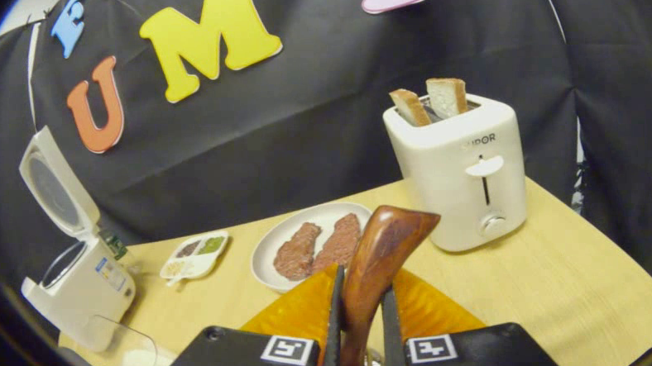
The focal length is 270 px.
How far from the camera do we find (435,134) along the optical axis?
21.7 centimetres

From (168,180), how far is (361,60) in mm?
648

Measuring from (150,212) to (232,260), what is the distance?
49.8 cm

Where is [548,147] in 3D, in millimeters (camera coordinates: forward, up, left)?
(568, 105, -650)

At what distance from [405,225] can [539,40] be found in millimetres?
759

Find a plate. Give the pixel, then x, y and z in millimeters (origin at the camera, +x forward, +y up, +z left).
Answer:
(270, 255), at (407, -134, 91)

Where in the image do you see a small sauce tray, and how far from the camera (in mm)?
(194, 255), 484 mm

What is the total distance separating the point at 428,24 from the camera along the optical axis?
475mm

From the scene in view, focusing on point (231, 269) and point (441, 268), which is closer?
point (441, 268)

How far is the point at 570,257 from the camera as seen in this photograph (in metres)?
0.174

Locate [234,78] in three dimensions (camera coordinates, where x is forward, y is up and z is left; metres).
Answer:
(0.566, 0.277, 0.228)

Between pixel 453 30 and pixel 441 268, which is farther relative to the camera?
pixel 453 30

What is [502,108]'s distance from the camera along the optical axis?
0.674 feet

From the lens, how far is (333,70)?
1.789 feet

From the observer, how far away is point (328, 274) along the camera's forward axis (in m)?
0.135

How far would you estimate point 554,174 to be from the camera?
0.605m

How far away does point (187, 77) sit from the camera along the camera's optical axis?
0.564m

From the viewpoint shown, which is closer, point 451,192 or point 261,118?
point 451,192

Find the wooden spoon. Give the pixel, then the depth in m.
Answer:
[374, 264], 0.104 m

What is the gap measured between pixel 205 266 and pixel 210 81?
0.481 meters
